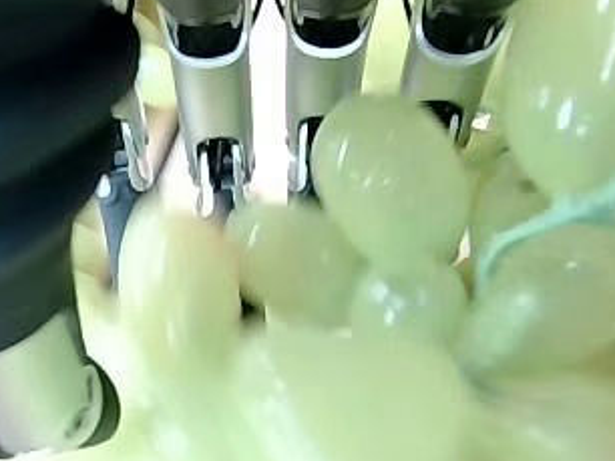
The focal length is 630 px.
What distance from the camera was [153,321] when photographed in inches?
4.28

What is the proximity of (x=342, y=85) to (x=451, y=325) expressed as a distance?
0.053 meters

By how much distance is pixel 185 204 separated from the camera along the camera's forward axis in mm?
133

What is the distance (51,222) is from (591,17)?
0.086 metres

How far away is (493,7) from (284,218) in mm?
47

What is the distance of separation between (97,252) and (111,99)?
0.274ft

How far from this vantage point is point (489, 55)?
121 millimetres

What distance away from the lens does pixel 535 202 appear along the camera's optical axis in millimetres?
121

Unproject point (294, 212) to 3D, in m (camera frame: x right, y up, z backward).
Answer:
(-0.003, 0.003, -0.122)

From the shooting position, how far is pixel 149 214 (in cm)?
12.0

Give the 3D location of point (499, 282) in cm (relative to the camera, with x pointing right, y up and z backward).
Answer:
(3.2, -0.9, -11.2)

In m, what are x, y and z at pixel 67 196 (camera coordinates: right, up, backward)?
(-0.024, 0.003, -0.061)

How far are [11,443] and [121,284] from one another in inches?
1.55

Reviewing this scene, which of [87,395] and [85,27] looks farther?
[87,395]

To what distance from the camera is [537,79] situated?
11.2 cm

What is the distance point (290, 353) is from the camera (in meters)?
0.105

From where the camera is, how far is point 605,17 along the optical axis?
107 mm

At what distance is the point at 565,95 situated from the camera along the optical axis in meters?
0.109

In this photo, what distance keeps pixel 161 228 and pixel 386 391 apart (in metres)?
0.050

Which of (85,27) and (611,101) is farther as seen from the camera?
(611,101)
